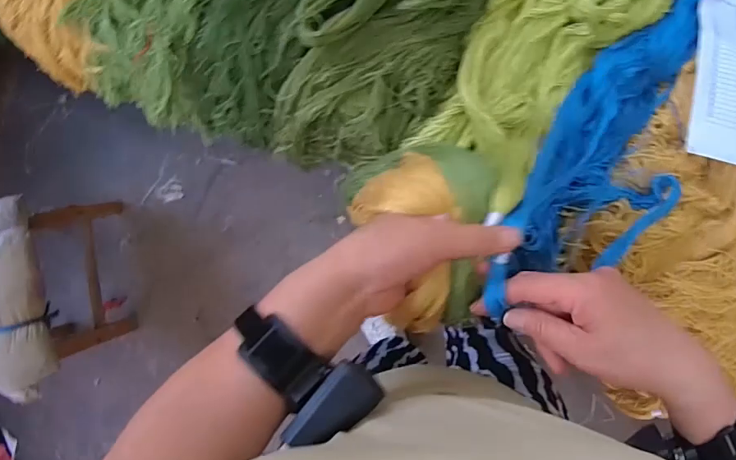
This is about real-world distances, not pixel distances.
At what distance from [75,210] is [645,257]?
1155mm

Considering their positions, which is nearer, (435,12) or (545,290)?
(545,290)

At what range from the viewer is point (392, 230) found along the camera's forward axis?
320mm

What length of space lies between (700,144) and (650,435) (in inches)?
13.03

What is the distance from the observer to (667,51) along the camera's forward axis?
0.493 m

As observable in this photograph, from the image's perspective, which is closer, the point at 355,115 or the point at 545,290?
the point at 545,290

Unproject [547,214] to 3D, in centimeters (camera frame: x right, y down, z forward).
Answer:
(18.8, -1.9, 51.0)

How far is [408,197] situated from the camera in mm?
335

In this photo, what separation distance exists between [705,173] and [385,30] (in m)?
0.382

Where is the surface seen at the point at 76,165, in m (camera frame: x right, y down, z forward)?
(-0.818, -0.203, 1.237)

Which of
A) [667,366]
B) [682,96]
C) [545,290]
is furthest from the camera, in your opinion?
[682,96]

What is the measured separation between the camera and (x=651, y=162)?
478 mm

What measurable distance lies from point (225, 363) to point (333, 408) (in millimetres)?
72

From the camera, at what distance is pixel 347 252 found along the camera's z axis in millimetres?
314

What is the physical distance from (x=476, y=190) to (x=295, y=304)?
0.141 m

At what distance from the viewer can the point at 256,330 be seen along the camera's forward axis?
305mm

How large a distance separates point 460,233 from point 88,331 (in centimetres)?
107.5

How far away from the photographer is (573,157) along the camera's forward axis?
1.655 ft

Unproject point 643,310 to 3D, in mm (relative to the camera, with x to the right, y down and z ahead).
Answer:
(165, 46, 270)

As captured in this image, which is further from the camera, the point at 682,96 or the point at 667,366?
the point at 682,96

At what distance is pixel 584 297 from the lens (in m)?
0.297

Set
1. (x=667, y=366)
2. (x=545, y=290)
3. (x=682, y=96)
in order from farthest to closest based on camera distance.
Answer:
1. (x=682, y=96)
2. (x=545, y=290)
3. (x=667, y=366)

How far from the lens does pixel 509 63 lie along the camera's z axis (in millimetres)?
510
